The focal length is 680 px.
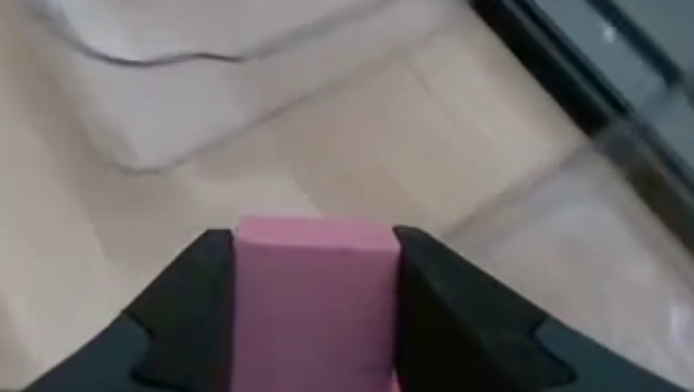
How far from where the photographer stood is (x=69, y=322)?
272 mm

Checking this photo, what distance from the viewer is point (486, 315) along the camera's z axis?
0.257 feet

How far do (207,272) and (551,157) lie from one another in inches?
12.60

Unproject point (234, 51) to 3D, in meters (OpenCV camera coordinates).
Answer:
(-0.060, -0.076, 0.349)

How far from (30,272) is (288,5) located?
197 millimetres

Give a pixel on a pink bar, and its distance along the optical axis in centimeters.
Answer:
[309,307], 9.6 centimeters

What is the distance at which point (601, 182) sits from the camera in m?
0.381

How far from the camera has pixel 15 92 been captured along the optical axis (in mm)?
304

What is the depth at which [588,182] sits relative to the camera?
378mm

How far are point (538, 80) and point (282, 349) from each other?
33.6 cm

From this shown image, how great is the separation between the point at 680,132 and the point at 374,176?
17.7 centimetres

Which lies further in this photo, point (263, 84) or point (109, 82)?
point (263, 84)

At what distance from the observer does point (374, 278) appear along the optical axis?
0.317 feet

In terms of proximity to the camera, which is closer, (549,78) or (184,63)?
(184,63)

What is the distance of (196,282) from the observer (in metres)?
0.083

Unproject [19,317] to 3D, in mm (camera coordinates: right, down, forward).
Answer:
(-135, 51, 267)

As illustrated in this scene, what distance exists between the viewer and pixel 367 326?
3.84 inches

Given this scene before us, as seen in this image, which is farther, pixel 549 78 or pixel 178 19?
pixel 549 78
